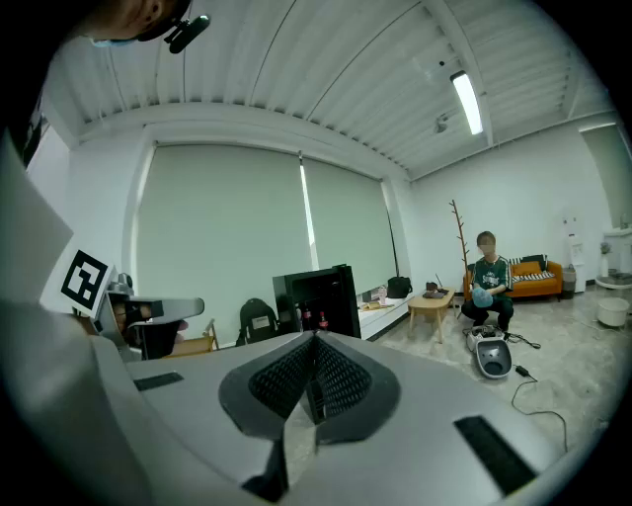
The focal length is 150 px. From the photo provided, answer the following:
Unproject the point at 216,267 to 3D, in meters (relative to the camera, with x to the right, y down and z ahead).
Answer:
(-0.892, 0.137, 1.186)

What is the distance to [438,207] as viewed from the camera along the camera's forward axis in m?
2.63

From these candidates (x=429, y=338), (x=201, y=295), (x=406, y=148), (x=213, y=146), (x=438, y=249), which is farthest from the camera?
(x=438, y=249)

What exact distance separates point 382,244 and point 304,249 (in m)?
1.48

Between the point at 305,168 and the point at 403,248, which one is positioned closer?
the point at 305,168

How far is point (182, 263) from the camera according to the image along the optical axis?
103.1cm

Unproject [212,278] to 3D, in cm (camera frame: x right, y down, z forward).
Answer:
(-91.9, 23.3, 115.7)

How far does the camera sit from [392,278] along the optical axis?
91.47 inches

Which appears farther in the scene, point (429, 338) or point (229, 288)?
point (429, 338)

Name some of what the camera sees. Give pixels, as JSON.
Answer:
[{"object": "fridge", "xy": [317, 300]}]

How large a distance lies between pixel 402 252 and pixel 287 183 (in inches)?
88.71

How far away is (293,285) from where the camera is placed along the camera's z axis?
0.86 m

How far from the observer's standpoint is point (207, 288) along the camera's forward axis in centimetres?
112.4

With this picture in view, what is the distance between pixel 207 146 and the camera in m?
1.21

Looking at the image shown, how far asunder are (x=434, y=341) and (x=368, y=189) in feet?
8.21

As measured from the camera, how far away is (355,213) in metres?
2.15

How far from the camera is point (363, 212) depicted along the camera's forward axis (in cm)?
226.0

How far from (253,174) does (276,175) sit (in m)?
0.27
